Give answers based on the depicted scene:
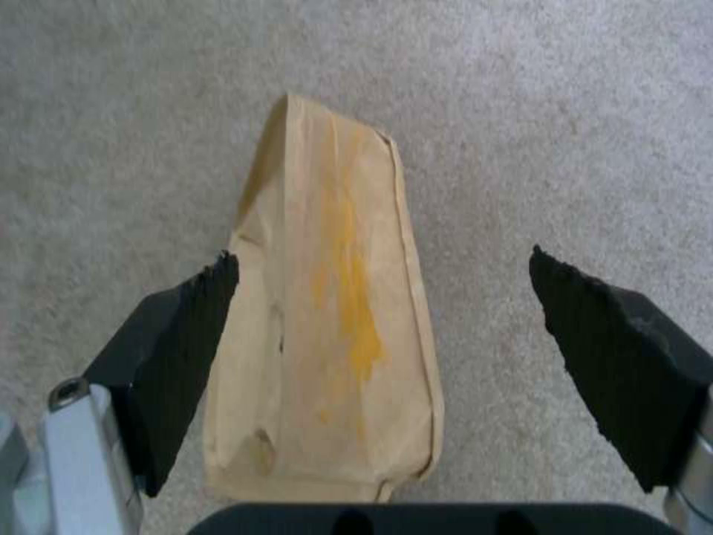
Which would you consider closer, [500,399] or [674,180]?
[500,399]

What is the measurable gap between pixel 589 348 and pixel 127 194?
259 mm

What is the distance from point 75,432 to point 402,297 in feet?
0.413

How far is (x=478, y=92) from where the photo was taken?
308 millimetres

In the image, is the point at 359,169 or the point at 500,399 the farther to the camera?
the point at 500,399

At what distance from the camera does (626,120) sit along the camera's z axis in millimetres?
324

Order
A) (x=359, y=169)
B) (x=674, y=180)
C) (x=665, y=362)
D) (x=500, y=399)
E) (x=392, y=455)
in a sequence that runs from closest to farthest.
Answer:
1. (x=665, y=362)
2. (x=392, y=455)
3. (x=359, y=169)
4. (x=500, y=399)
5. (x=674, y=180)

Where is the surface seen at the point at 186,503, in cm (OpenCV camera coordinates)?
(-9.2, 9.7, 19.3)

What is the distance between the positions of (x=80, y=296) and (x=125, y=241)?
0.034m

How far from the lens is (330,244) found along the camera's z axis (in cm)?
15.9

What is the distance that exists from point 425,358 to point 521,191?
177 millimetres

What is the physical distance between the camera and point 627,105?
0.330 m

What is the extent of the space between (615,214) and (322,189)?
0.255 metres

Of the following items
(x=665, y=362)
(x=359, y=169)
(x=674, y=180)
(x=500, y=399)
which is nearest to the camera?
(x=665, y=362)

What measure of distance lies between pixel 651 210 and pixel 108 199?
40.5 centimetres

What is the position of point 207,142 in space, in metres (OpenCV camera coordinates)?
(-0.105, -0.064, 0.254)

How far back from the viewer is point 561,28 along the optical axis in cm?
35.0

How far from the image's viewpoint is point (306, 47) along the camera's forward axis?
0.289 m

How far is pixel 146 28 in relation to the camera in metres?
0.266

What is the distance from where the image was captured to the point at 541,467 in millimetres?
221

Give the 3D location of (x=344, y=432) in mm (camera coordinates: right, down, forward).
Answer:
(-5, 49, 140)

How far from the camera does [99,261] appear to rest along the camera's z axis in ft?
0.722

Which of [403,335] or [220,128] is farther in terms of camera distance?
[220,128]
